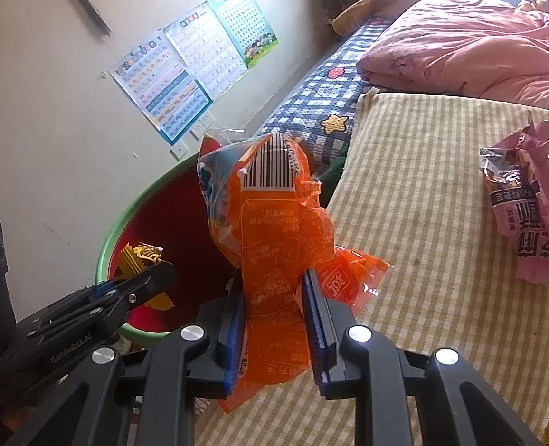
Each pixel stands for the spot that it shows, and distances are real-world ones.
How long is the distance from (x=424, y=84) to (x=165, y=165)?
4.462ft

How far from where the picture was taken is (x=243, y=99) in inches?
72.00

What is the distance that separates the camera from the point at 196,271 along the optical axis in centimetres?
42.4

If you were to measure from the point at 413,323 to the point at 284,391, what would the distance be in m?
0.11

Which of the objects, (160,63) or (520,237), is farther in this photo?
(160,63)

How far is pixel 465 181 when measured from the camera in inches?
8.79

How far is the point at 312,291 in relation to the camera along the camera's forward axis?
0.10 metres

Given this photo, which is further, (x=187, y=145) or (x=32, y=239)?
(x=187, y=145)

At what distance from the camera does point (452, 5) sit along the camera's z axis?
0.76 metres

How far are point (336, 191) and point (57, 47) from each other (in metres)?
1.47

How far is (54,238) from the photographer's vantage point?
1163mm

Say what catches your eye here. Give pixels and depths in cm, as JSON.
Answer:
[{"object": "orange wrapper", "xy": [272, 229], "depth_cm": 9.9}]

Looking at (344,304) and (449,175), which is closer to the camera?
(344,304)

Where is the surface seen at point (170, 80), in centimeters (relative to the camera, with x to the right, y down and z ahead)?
(-58.2, -78.9, 141.3)

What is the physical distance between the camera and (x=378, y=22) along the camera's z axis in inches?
48.34

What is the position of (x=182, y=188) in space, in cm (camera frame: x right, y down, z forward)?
(-12.2, -4.4, 37.2)

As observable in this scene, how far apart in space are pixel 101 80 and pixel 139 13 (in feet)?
1.42

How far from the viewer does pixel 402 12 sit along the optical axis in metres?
1.12
